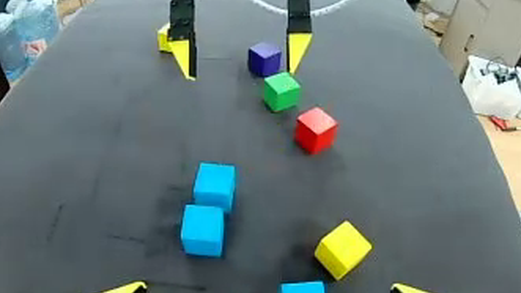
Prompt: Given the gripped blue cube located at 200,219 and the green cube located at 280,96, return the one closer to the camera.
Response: gripped blue cube

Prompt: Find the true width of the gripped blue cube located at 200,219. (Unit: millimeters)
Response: 32

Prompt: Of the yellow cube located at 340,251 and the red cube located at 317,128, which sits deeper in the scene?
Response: red cube

